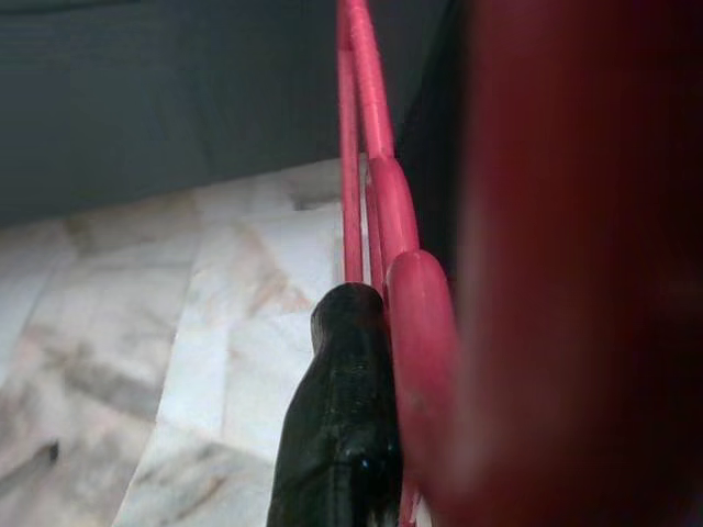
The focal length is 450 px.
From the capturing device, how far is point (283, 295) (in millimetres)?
925

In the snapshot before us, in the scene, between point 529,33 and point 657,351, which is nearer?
point 657,351

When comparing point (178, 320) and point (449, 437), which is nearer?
point (449, 437)

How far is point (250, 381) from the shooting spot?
2.678 ft

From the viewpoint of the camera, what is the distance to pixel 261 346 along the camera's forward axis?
2.815 feet

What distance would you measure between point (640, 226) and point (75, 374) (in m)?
0.960

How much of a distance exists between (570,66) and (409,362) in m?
0.074

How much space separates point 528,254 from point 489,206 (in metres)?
0.017

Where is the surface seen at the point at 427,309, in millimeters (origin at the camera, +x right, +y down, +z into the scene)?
(11, 7, 70)

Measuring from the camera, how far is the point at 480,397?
0.256ft

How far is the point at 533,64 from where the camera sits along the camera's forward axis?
0.102 meters

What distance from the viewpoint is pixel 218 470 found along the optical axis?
0.726 m

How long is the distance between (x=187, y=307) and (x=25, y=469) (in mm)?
361

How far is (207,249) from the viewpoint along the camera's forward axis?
997mm

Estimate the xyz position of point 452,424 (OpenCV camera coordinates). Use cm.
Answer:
(1.6, 2.6, 7.4)

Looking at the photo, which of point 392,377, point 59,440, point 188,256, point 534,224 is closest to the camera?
point 392,377

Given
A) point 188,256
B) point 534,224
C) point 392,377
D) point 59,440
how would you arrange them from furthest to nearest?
point 188,256 > point 59,440 > point 534,224 > point 392,377

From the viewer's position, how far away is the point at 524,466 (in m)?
0.074

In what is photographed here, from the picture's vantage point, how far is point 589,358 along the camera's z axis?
0.077 metres

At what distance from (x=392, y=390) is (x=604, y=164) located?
0.201 feet

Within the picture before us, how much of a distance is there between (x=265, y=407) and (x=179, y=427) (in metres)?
0.148

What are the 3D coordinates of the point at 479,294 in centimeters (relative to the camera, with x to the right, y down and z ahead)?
(2.5, 0.6, 9.1)

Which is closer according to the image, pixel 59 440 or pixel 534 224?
pixel 534 224
